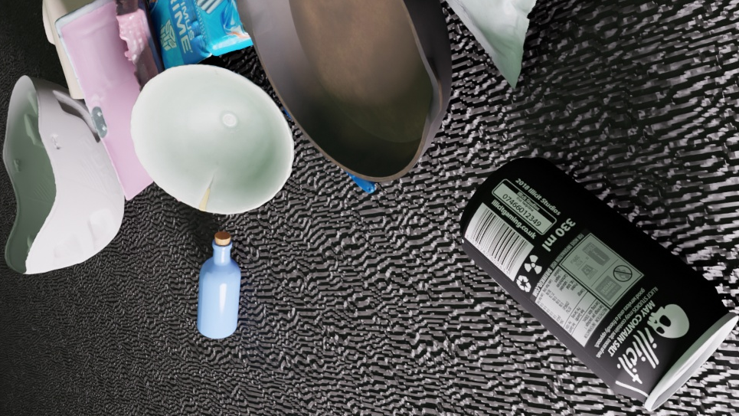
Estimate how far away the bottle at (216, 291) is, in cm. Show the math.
Edges: (223, 231), (216, 339)
Actual size ~ 12.7 cm
Apparent size = sqrt((223 - 216)**2 + (339 - 231)**2) = 108 px
Focal length ~ 700 px
Depth = focal length * actual size / apparent size = 700 * 12.7 / 108 = 82.3 cm
